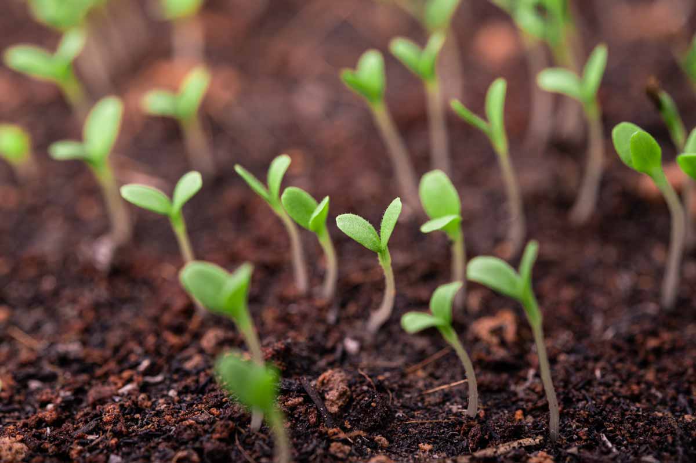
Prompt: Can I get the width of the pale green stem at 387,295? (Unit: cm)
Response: approx. 0.2cm

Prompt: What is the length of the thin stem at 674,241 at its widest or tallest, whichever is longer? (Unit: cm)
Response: approx. 2.8cm

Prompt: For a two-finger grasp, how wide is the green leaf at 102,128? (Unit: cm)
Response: approx. 0.8cm

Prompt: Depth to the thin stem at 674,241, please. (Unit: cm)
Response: approx. 20.1cm

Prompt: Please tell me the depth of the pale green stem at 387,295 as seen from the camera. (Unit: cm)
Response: approx. 19.7cm

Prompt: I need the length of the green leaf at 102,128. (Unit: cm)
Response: approx. 1.5cm

